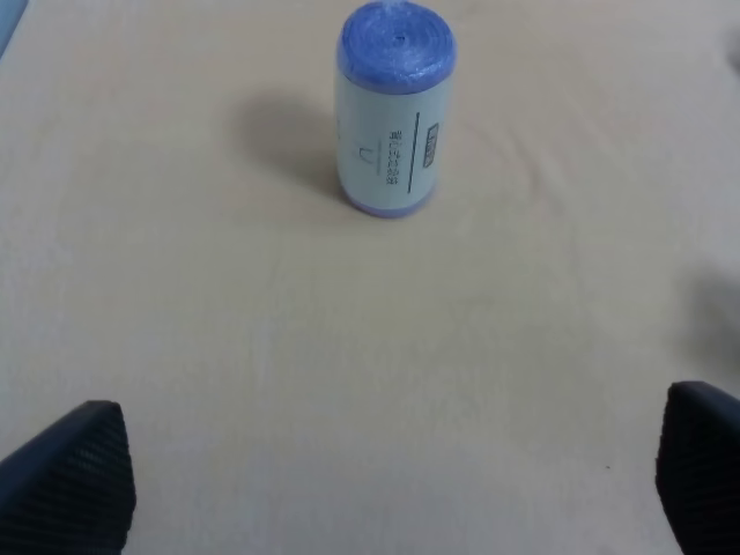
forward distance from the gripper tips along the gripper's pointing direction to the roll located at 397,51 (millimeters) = 271
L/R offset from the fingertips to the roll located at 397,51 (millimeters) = 12 to the right
